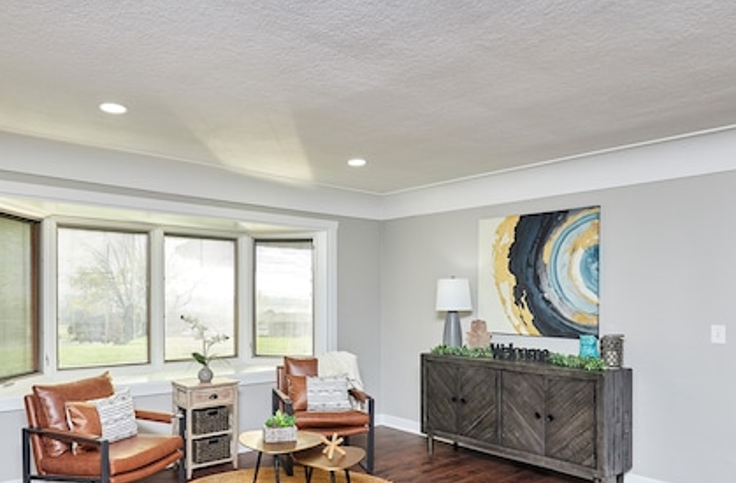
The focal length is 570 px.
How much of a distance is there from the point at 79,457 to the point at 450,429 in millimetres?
3118

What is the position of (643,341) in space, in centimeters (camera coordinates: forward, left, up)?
(448, -201, -76)

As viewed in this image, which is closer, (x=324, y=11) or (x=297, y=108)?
(x=324, y=11)

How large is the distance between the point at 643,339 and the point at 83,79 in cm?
416

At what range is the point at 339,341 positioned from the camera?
231 inches

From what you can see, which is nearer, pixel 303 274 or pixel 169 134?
pixel 169 134

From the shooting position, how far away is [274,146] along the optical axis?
4090mm

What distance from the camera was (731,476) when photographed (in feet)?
13.2

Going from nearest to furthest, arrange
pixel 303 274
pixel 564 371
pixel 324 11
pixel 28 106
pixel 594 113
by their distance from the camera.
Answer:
pixel 324 11 → pixel 28 106 → pixel 594 113 → pixel 564 371 → pixel 303 274

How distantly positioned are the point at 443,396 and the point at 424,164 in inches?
80.9

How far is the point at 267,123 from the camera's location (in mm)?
3544

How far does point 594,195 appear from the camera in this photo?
15.7 feet

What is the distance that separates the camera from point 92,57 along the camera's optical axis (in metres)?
2.46

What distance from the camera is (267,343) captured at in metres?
5.80

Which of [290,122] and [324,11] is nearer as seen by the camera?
[324,11]

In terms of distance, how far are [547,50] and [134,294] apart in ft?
12.9

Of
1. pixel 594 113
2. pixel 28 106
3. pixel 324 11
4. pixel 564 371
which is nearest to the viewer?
pixel 324 11

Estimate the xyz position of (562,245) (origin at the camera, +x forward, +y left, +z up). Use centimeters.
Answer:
(495, -158, -4)

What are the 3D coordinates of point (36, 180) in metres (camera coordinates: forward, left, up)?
(3.87, 2.41, 0.45)

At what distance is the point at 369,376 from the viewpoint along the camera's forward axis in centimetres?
615

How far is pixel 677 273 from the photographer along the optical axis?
4.36 meters

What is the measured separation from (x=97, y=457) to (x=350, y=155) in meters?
2.76

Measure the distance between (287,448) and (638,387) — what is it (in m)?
2.70
